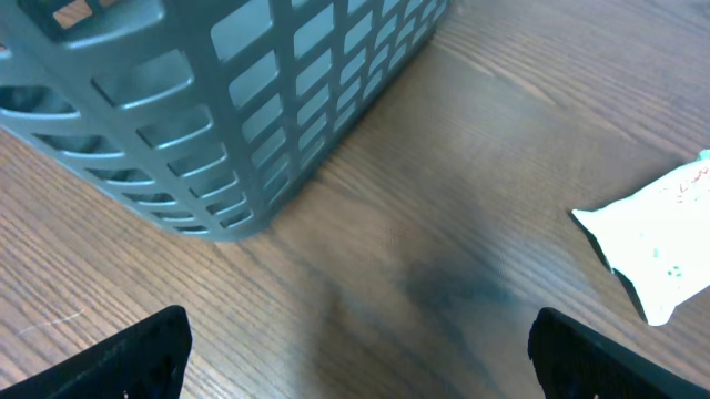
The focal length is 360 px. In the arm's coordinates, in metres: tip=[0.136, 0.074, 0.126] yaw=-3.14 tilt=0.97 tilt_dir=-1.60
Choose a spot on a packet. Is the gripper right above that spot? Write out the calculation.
Packet: pixel (649, 227)
Spot straight below the gripper: (343, 369)
Error right in the picture ≈ 0.205 m
Error up in the picture ≈ 0.088 m
Picture right, in the arm's axes = (cos(yaw), sin(yaw)) = (cos(-3.14), sin(-3.14)) = (-1.000, -0.002)
Picture up, in the arm's axes = (-sin(yaw), cos(yaw)) = (0.002, -1.000)
Move = error right · picture right + error up · picture up = 0.205 · (-1.000, -0.002) + 0.088 · (0.002, -1.000) = (-0.205, -0.088) m
New position = tip + move = (0.136, 0.074) + (-0.205, -0.088) = (-0.069, -0.014) m
Length of the move = √((-0.205)² + (-0.088)²) = 0.223 m
Lined up (within 0.02 m)? 0.223 ≥ 0.02, so no
